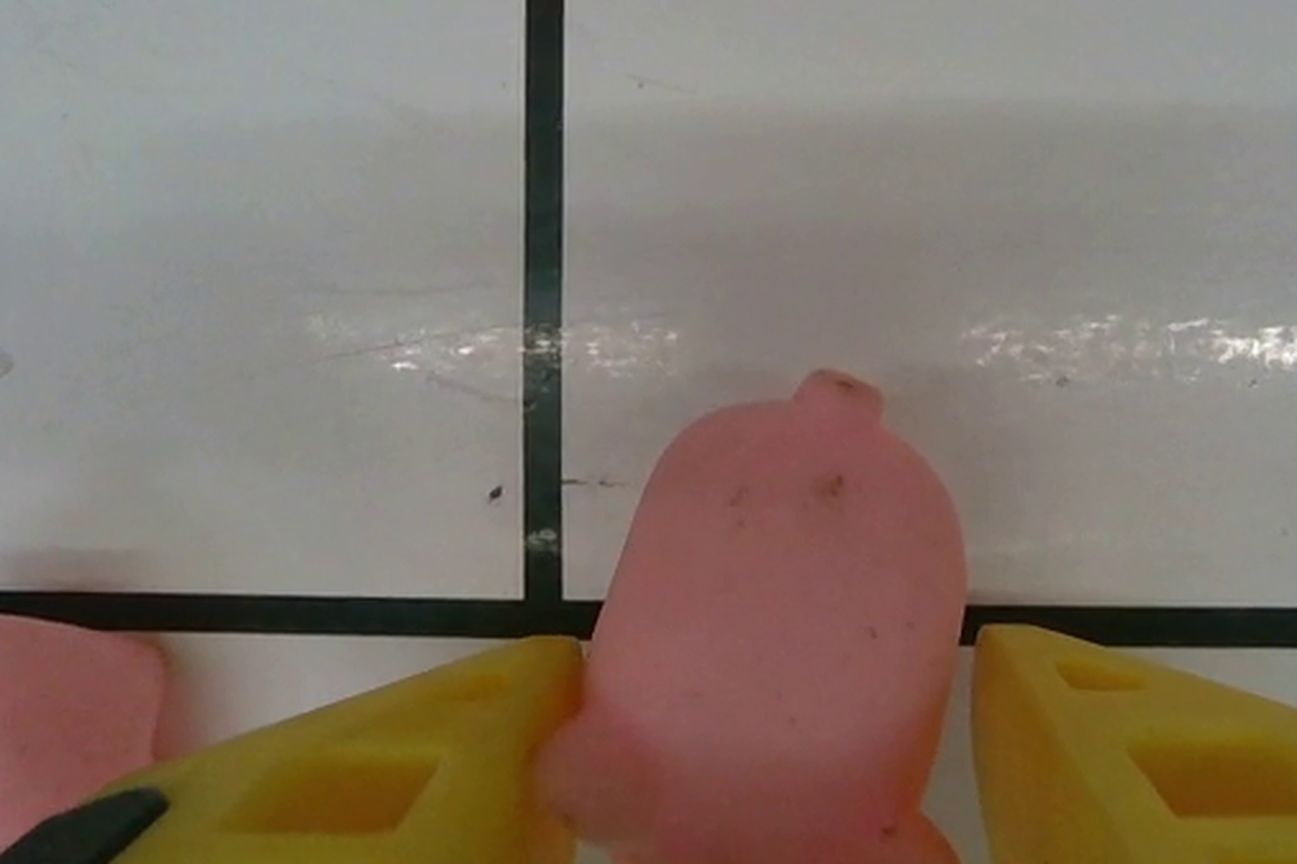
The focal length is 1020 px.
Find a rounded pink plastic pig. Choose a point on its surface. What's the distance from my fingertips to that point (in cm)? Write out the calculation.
Where the fingertips would meet: at (778, 687), depth ~ 9.3 cm
Rounded pink plastic pig: at (747, 749), depth ~ 7.6 cm
Ahead = object depth - fingertip depth = 7.6 - 9.3 = -1.7 cm
Right of the fingertips ~ -0.3 cm
Down from the fingertips ~ -0.1 cm
Straight-line distance = sqrt(ahead**2 + right**2 + down**2) = sqrt((-1.7)**2 + (-0.3)**2 + (-0.1)**2) = 1.7 cm
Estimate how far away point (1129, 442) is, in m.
0.100
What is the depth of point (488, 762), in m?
0.069
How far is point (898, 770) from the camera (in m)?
0.079
